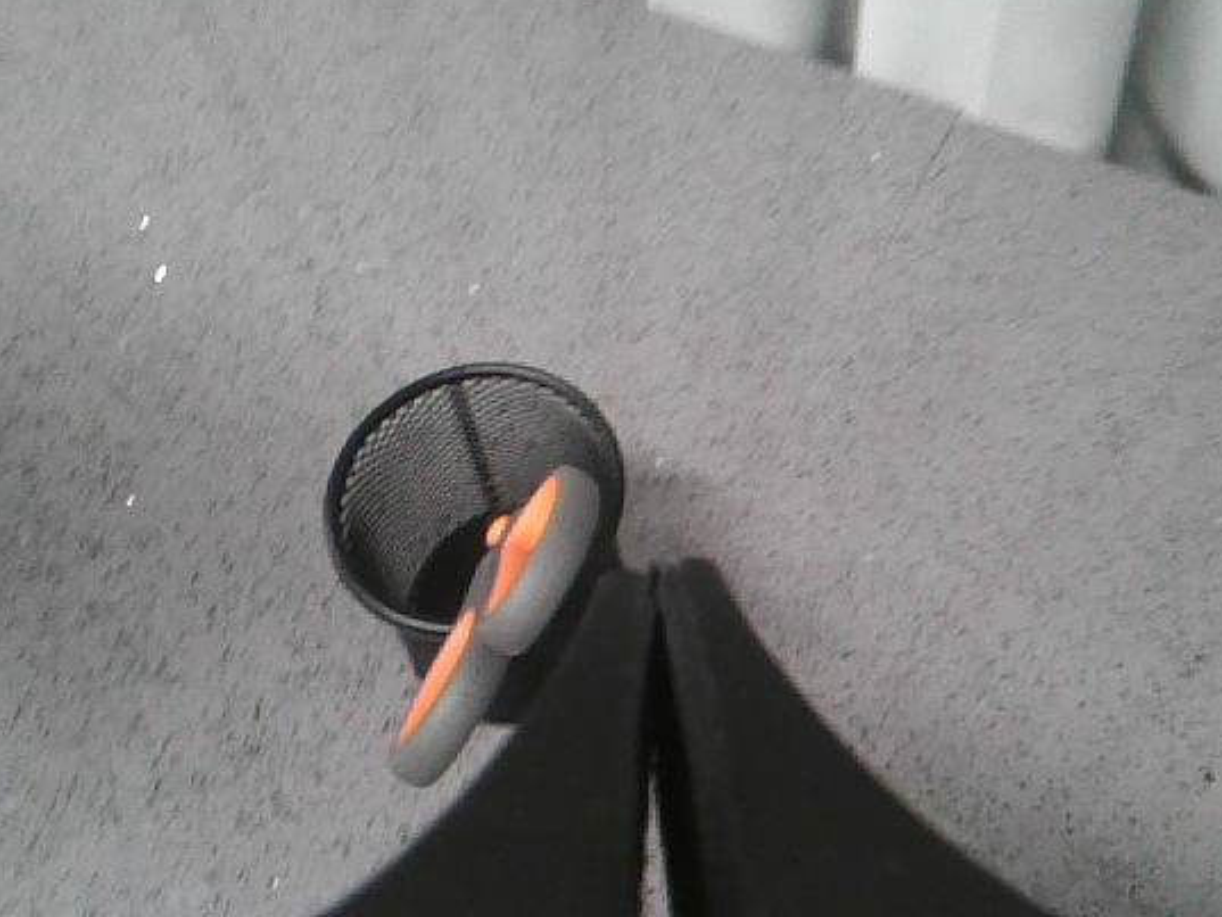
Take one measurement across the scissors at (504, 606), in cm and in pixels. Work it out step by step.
Real size ≈ 7.7 cm
Edges: (416, 783), (574, 467)
Size in the image = √((574 − 416)² + (783 − 467)²) = 353 px
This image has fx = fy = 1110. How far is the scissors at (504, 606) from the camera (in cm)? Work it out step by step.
Distance from the camera = focal length × real size / size in the image = 1110 × 7.7 / 353 = 24.2 cm
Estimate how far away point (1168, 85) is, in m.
0.531
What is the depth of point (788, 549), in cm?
41.8
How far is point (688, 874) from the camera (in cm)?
8.6
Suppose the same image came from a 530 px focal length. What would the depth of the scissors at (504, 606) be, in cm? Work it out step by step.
Distance from the camera = focal length × real size / size in the image = 530 × 7.7 / 353 = 11.6 cm
